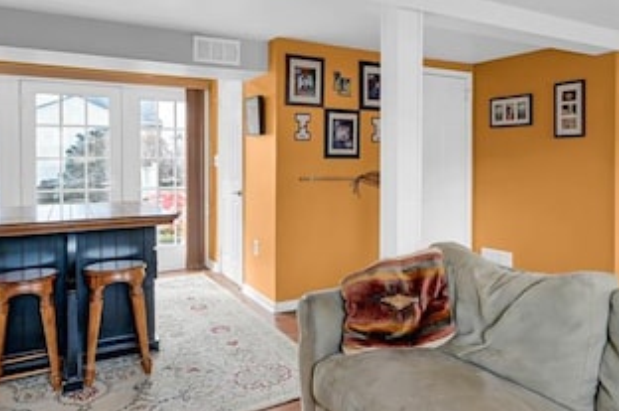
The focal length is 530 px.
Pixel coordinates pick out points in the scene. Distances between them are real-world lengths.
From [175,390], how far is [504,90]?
3564 mm

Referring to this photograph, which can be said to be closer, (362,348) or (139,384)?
(362,348)

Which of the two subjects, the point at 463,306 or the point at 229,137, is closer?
the point at 463,306

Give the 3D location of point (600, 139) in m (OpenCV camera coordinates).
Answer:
(2.26, -0.50, 3.80)

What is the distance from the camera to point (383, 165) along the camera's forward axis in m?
2.99

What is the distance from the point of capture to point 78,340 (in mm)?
3331

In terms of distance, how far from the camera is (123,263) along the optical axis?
3.39 meters

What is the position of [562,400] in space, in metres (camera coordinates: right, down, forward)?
(0.86, 0.65, 1.73)

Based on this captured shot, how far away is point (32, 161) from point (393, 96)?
13.1 feet

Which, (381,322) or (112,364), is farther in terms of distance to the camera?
(112,364)

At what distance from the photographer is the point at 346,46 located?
4382 mm

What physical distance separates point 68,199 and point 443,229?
366 centimetres

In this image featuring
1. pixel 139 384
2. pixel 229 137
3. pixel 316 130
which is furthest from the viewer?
pixel 229 137

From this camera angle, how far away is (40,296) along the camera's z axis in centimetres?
308

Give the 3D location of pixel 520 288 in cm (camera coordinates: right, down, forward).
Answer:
(85, 33, 204)

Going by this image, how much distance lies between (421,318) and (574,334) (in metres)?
0.69

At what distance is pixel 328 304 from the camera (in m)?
2.40

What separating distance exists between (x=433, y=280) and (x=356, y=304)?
1.16ft

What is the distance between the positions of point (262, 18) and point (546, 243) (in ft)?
9.49

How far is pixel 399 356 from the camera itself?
216 cm

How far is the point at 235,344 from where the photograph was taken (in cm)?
373

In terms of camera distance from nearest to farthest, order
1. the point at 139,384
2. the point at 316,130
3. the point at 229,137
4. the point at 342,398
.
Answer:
the point at 342,398 → the point at 139,384 → the point at 316,130 → the point at 229,137

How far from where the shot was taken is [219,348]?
3673 millimetres
